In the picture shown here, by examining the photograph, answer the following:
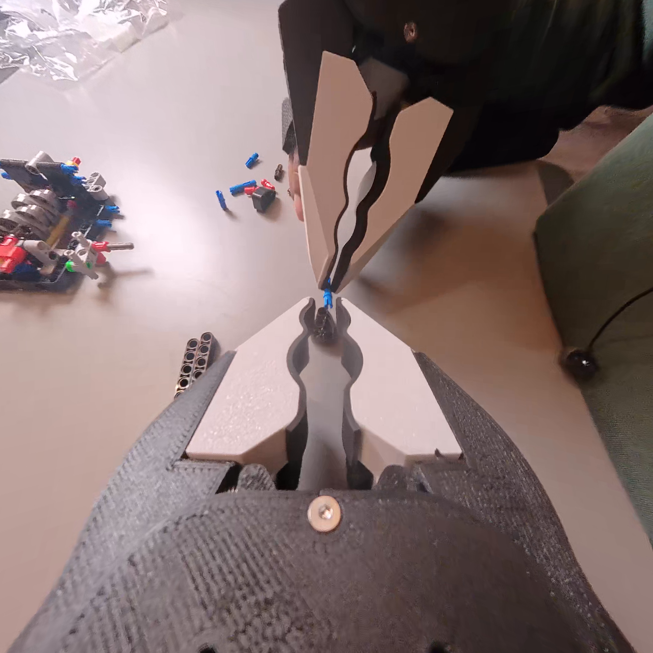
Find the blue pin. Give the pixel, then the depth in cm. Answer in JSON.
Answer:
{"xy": [328, 295], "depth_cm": 16.3}

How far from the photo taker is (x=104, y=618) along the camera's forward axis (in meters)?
0.039

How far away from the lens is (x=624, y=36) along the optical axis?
0.202 m

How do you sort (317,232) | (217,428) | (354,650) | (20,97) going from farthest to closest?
1. (20,97)
2. (317,232)
3. (217,428)
4. (354,650)

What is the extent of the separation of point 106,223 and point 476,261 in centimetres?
28.6

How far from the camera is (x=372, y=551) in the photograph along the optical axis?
46mm

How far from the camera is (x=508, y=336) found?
0.187m

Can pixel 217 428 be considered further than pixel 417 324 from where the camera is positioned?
No

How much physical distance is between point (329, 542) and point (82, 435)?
0.559 feet

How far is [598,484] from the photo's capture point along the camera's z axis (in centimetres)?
14.9

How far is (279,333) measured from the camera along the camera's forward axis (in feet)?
0.346

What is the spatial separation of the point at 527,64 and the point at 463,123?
0.163 meters

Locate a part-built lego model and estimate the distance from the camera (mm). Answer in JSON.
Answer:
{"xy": [53, 219], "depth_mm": 194}

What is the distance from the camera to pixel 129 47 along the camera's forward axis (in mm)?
341

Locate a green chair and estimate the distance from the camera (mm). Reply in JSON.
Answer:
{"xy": [601, 265], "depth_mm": 170}

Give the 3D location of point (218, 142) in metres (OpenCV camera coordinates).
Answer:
(-0.105, -0.179, 0.267)

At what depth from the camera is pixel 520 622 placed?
3.9cm

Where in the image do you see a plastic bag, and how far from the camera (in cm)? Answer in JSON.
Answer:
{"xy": [64, 35], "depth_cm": 32.0}

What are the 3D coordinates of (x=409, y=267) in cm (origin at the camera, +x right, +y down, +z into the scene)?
(6.4, -4.5, 21.0)

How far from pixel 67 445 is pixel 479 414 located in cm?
19.9

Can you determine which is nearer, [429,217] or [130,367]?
[130,367]
